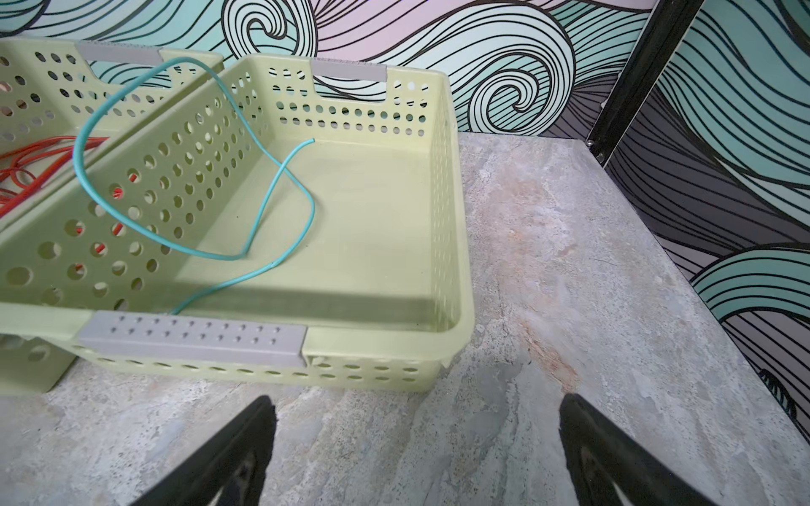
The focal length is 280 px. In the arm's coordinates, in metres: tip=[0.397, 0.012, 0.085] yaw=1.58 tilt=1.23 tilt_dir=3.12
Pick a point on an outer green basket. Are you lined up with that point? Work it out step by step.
Outer green basket: at (372, 287)
Where the gripper would land if lowered vertically: (399, 460)
Offset right in the picture ~ -0.024 m
Offset up in the picture ~ 0.102 m
Picture right, in the arm's axes = (cos(yaw), sin(yaw)) = (cos(1.58), sin(1.58)) = (-0.009, 1.000)
Picture up, in the arm's axes = (-sin(yaw), cos(yaw)) = (-1.000, -0.009)
Move = offset right * picture right + offset up * picture up = -0.024 * (-0.009, 1.000) + 0.102 * (-1.000, -0.009) = (-0.102, -0.025) m
Target = tip + move = (0.397, 0.012) + (-0.102, -0.025) = (0.295, -0.013) m
Distance to move = sqrt((-0.102)**2 + (-0.025)**2) = 0.105 m
Lined up (within 0.02 m)? 0.105 >= 0.02, so no
